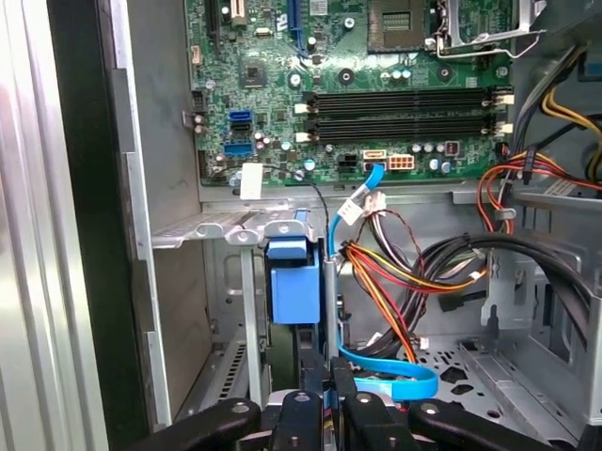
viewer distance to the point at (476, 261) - 0.297 metres
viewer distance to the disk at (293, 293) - 0.167 metres
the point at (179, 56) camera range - 0.271 metres
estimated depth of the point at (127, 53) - 0.143 metres
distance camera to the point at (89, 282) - 0.150 metres
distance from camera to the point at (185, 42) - 0.285 metres
